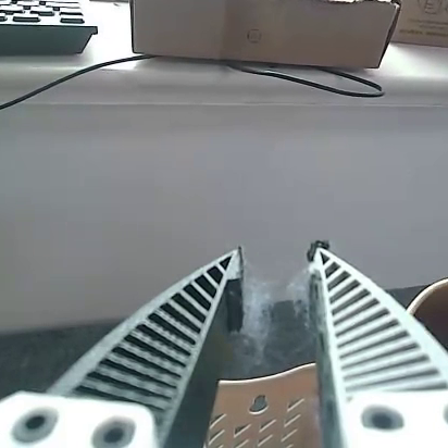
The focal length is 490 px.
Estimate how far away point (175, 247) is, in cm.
46.4
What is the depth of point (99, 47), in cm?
35.5
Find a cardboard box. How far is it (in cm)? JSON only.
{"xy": [250, 12], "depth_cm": 33.1}
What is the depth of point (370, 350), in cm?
9.4
